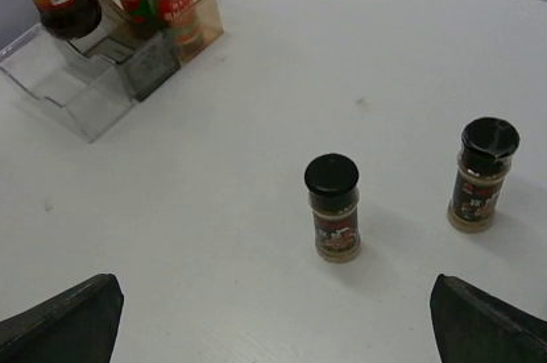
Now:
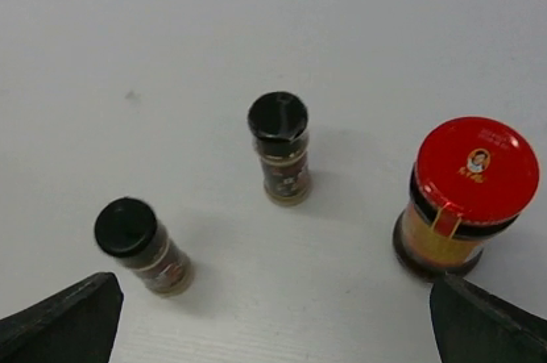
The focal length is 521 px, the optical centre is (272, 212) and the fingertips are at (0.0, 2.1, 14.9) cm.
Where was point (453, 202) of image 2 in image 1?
out of view
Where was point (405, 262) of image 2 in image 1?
out of view
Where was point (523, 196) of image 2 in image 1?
out of view
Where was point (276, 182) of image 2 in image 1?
[462, 200]
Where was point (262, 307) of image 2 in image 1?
[407, 303]
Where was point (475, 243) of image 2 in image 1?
out of view
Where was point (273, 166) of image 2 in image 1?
[467, 181]
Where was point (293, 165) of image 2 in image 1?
[486, 187]
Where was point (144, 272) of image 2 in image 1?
[324, 222]
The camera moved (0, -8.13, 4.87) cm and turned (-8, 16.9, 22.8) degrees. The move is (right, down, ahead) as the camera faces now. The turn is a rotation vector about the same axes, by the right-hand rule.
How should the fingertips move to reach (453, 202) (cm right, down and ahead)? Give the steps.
Same point in image 1: out of view, so can't triangulate
Estimated depth ≈ 27.4 cm
Right of the camera = (x − centre x) × depth / focal length = (453 − 272) × 27.4 / 521 = 9.5 cm
Down from the camera = (y − centre y) × depth / focal length = (202 − 212) × 27.4 / 521 = -0.5 cm
From the fingertips = (right, down, depth) − fingertips = (9.5, -0.5, 27.4) − (0.0, 2.1, 14.9) = (9.5, -2.6, 12.5) cm
Between the fingers? no
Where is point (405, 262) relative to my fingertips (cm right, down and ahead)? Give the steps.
Same point in image 1: out of view, so can't triangulate
Estimated depth ≈ 38.1 cm
Right of the camera = (x − centre x) × depth / focal length = (405 − 272) × 38.1 / 521 = 9.7 cm
Down from the camera = (y − centre y) × depth / focal length = (262 − 212) × 38.1 / 521 = 3.7 cm
From the fingertips = (right, down, depth) − fingertips = (9.7, 3.7, 38.1) − (0.0, 2.1, 14.9) = (9.7, 1.6, 23.2) cm
Between the fingers? no
